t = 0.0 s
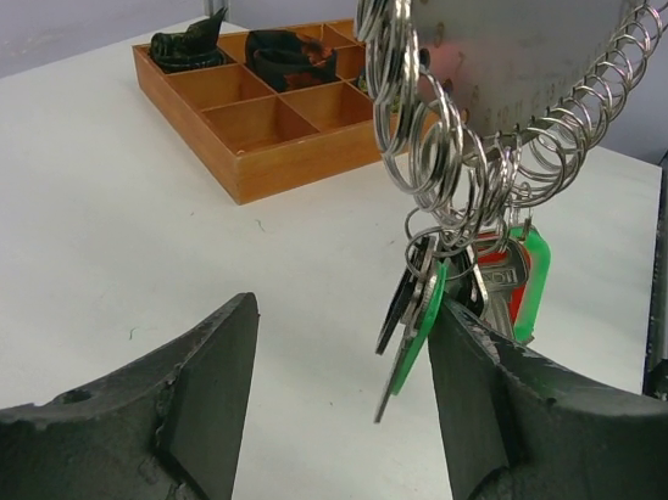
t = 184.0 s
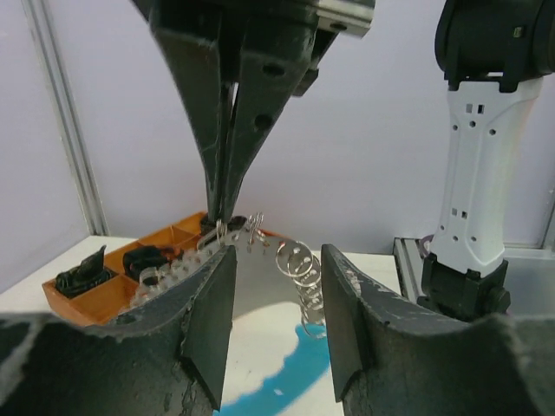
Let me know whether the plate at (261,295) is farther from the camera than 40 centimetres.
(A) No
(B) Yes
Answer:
A
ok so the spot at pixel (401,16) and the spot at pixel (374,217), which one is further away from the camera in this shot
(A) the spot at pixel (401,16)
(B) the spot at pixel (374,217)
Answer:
B
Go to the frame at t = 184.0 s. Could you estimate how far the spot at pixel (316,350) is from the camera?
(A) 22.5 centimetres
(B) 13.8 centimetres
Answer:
A
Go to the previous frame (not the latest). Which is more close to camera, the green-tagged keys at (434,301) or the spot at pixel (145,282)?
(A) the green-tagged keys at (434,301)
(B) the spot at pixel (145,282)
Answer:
A
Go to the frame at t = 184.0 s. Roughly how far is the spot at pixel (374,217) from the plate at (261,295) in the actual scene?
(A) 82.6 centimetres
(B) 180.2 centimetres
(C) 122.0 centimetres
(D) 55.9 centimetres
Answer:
D
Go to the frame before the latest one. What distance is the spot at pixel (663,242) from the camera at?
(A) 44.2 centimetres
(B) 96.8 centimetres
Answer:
A
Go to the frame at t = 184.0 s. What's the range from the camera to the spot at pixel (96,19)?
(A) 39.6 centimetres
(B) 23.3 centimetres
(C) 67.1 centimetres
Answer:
C
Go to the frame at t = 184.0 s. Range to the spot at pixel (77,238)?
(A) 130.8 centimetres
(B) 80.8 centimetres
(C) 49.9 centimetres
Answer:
B
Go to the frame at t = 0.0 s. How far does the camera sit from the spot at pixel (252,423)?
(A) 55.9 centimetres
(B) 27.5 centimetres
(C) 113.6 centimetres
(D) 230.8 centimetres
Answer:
B
